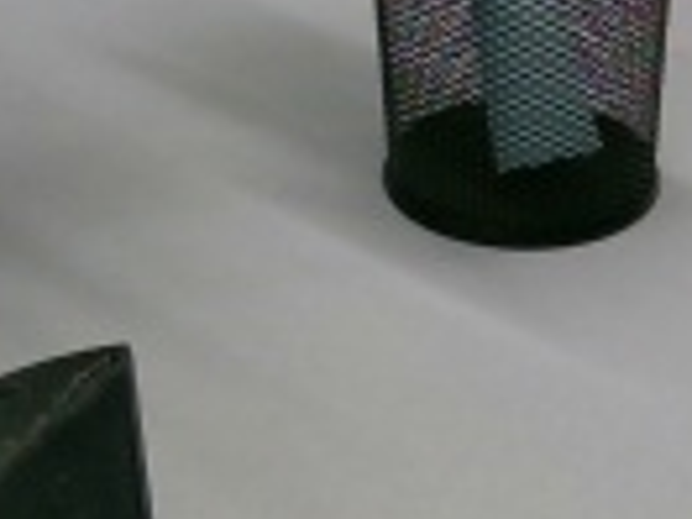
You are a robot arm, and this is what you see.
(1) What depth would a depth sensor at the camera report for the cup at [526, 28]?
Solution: approximately 11.0 in
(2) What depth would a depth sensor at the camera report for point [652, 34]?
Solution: approximately 11.7 in
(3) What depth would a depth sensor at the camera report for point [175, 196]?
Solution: approximately 13.6 in
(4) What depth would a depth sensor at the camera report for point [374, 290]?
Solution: approximately 11.7 in
